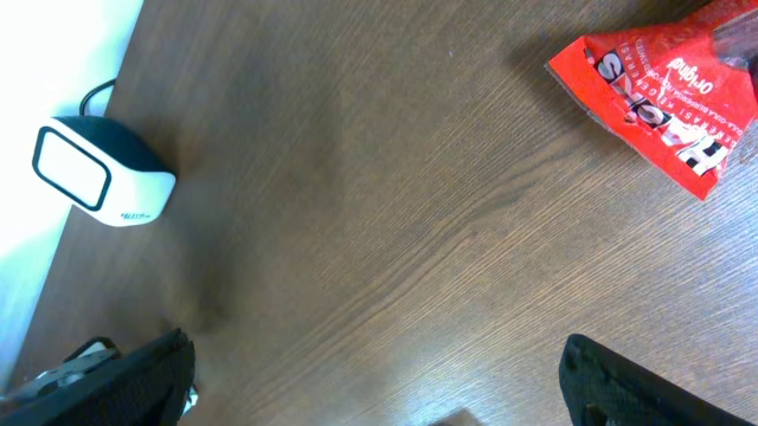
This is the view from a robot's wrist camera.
fingertip aim correction toward the red snack bag at column 656, row 77	right: 6.0 in, then up: 2.0 in
camera-to-red snack bag at column 656, row 77 distance	8.2 in
